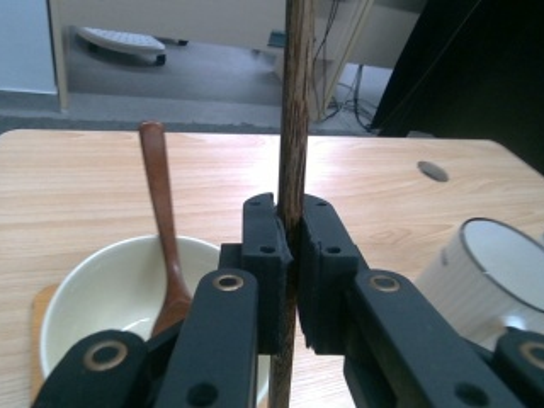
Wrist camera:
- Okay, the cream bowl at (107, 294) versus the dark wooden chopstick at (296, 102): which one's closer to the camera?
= dark wooden chopstick
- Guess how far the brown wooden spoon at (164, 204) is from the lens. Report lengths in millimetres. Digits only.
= 228
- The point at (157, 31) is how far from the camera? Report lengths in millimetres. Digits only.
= 1338
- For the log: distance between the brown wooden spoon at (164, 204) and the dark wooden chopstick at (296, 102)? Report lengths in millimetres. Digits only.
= 161
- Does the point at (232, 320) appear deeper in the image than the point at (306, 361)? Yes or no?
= no
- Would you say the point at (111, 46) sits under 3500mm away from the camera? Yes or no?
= yes
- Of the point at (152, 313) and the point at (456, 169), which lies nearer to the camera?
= point at (152, 313)
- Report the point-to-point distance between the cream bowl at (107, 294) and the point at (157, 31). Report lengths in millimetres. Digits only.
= 1359
